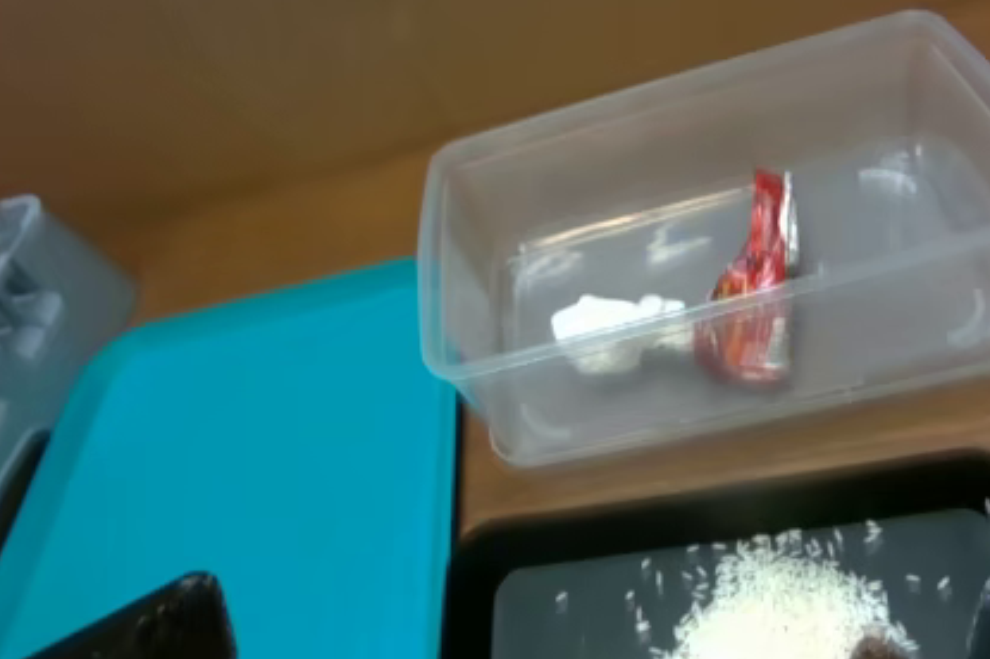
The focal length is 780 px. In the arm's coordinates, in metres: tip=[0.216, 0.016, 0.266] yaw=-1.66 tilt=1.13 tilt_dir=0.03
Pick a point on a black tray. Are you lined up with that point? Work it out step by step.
Black tray: pixel (893, 493)
Spot straight below the gripper: below the image
Gap right in the image ≈ 0.078 m
Gap up in the image ≈ 0.142 m
Image right, in the arm's axes = (cos(yaw), sin(yaw)) = (cos(-1.66), sin(-1.66)) = (-0.089, -0.996)
Image up, in the arm's axes = (-sin(yaw), cos(yaw)) = (0.996, -0.089)
Move = gap right * image right + gap up * image up = 0.078 * (-0.089, -0.996) + 0.142 * (0.996, -0.089) = (0.134, -0.090) m
New position = tip + move = (0.216, 0.016) + (0.134, -0.090) = (0.350, -0.074) m
Distance to move = sqrt(0.134^2 + (-0.090)^2) = 0.161 m
Lined up (within 0.02 m)? 0.161 >= 0.02, so no
